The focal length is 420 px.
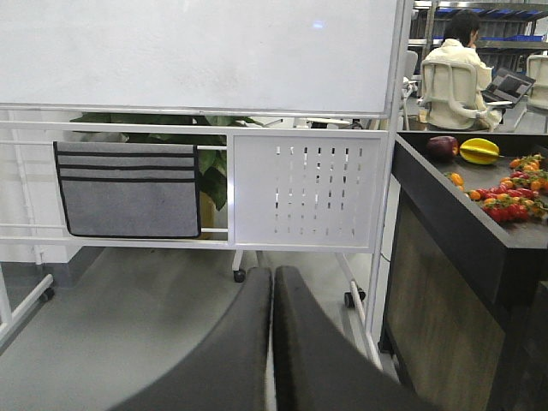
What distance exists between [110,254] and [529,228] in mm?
1773

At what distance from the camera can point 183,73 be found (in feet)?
3.700

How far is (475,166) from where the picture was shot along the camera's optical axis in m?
1.180

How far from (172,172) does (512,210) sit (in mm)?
846

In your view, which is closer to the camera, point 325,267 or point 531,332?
point 531,332

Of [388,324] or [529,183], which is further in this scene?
[388,324]

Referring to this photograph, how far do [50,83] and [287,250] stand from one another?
810 mm

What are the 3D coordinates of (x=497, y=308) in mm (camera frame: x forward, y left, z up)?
(711, -377, -192)

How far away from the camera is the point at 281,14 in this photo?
1.079 m

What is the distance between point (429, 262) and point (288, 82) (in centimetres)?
58.6

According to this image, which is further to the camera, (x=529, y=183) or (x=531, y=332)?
(x=529, y=183)

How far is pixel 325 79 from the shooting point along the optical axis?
1.131 m

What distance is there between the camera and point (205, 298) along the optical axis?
67.92 inches

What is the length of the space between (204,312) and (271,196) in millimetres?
652

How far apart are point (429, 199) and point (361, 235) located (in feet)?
1.285

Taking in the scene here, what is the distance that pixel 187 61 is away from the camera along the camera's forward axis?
3.667 ft

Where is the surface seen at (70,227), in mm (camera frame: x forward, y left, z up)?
(1277, 599, -101)

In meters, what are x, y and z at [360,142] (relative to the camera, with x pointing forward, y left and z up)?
(1.190, -0.252, 0.143)

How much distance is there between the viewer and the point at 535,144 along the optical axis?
1275mm

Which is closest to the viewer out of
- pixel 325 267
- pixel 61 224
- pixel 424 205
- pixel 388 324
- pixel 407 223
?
pixel 424 205

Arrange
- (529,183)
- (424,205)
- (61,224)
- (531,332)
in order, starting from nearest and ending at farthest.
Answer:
1. (531,332)
2. (424,205)
3. (529,183)
4. (61,224)

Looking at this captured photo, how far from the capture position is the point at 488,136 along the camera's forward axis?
4.174 feet

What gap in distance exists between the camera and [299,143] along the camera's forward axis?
1.190 meters
